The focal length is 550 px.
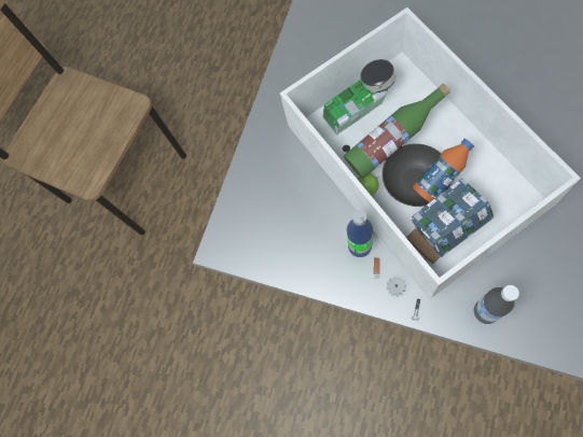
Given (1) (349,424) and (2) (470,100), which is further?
(1) (349,424)

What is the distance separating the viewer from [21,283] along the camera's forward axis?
2350 millimetres

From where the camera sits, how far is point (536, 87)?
1477 millimetres

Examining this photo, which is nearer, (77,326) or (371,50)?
(371,50)

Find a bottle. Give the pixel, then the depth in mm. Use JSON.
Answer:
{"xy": [496, 304], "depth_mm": 1150}

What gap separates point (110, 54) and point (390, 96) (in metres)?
1.689

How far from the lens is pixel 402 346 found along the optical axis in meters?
2.080

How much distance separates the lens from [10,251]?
7.888ft

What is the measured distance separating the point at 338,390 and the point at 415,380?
0.284 m

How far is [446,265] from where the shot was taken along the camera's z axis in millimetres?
1352

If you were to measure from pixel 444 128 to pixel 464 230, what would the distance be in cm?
33.3

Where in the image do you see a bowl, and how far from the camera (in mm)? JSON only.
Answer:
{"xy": [407, 172], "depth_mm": 1437}

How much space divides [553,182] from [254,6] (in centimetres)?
183.8

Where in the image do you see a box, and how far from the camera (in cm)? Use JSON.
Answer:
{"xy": [453, 216], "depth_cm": 126.3}

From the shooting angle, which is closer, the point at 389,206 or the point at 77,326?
the point at 389,206

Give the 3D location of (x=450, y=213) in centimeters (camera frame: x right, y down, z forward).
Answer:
(36.8, -1.1, 127.0)

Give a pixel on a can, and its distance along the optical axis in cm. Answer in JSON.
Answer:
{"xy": [378, 75], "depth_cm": 137.1}

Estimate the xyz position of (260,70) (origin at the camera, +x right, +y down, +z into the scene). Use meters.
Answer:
(-0.142, -0.681, 2.546)

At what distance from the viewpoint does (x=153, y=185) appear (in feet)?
7.947

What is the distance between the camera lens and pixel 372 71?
1385 millimetres

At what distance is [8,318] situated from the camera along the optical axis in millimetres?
2308
